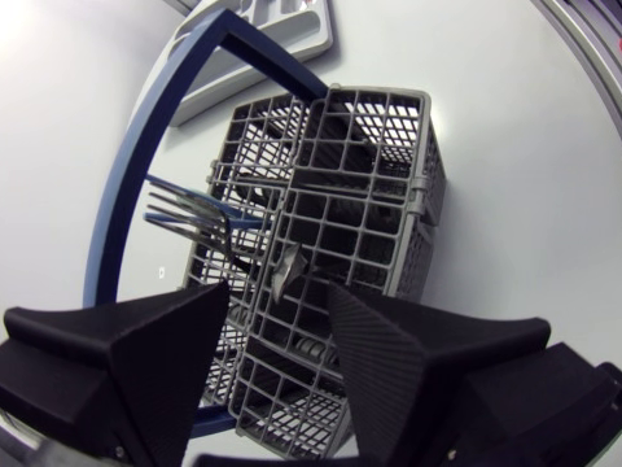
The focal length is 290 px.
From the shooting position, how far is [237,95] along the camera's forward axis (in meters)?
0.402

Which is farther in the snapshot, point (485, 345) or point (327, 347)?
point (327, 347)

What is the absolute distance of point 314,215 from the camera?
0.534 feet

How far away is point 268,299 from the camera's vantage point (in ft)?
0.519

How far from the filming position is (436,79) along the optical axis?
25.3 cm

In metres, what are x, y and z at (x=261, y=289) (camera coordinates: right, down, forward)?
(-0.028, 0.032, 0.162)

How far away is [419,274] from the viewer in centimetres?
18.7

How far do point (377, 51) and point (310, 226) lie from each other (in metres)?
0.259

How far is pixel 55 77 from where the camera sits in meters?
0.455

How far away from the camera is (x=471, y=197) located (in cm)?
22.4

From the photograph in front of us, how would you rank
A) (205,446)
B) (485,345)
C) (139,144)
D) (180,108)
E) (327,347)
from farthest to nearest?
(180,108), (205,446), (327,347), (139,144), (485,345)

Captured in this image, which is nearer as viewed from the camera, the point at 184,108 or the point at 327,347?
the point at 327,347

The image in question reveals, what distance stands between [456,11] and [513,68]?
109 mm

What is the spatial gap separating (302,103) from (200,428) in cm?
20.6

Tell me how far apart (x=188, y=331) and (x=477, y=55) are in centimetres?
33.6

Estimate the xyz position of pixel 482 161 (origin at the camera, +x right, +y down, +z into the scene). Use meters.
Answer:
(0.153, -0.060, 0.222)

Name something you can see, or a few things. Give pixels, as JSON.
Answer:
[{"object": "blue fork", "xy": [188, 209]}, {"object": "spoon", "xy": [283, 265]}]

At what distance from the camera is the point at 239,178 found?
0.645 ft
